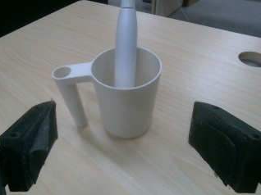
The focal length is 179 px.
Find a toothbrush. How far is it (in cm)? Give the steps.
Position in the image: (125, 40)
Edges: (116, 43), (136, 44)
Apparent size = sqrt((136 - 116)**2 + (44 - 43)**2) = 20 px
Real size ~ 2.2 cm
Distance = focal length * real size / apparent size = 179 * 2.2 / 20 = 19.7 cm
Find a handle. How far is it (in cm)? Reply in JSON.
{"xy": [70, 92], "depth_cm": 20.2}
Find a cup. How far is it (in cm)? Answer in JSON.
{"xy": [128, 98], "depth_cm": 17.2}
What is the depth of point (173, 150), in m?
0.221
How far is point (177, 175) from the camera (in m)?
0.202
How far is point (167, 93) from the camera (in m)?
0.284
